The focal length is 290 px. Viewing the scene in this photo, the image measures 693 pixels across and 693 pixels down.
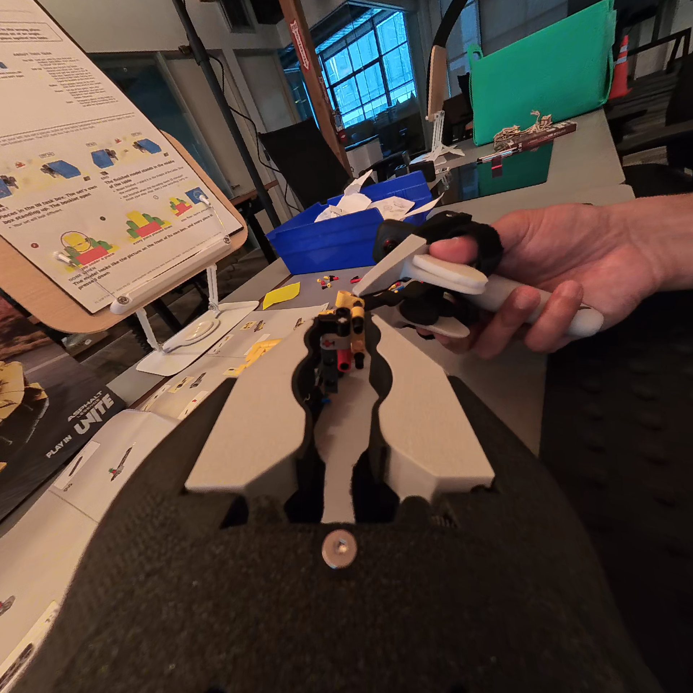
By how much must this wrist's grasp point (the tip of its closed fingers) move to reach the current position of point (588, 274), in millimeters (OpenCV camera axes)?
(161, -33, 40)

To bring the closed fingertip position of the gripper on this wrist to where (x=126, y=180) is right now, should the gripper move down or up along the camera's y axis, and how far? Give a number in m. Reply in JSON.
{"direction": "up", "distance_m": 0.239}

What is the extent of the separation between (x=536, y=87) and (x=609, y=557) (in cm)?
138.5

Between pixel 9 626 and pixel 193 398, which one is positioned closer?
pixel 9 626

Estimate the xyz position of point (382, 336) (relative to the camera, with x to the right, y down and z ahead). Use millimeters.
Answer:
(14, -4, 116)

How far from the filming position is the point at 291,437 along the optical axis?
0.07m

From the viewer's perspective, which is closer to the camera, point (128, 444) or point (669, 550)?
point (669, 550)

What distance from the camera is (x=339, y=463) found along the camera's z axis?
0.23m

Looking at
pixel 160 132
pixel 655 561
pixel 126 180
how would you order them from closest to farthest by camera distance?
pixel 655 561
pixel 126 180
pixel 160 132

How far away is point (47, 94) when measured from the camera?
41.4 centimetres

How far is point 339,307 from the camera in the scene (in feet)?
0.50

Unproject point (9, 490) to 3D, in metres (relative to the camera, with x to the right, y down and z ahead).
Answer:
(-0.383, 0.164, 0.330)

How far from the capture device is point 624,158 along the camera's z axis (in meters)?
2.19

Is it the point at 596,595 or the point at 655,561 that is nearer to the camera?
the point at 596,595

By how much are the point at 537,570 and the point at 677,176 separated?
112.7cm

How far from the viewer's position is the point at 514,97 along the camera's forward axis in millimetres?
1020

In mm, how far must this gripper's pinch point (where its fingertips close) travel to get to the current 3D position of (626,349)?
203

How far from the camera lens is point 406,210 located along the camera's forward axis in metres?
0.59

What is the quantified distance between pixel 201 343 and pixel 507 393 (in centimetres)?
49.8

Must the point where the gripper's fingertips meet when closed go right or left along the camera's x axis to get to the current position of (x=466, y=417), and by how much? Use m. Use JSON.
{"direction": "right", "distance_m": 0.033}

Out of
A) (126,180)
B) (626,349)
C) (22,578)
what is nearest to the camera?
(626,349)

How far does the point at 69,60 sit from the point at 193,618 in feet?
2.45

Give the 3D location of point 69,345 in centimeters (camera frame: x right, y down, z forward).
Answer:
(-288.9, -0.9, 302.8)

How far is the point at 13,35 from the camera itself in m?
0.41

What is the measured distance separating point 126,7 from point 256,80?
1.77 metres

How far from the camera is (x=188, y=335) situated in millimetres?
569

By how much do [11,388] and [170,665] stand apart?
0.47 meters
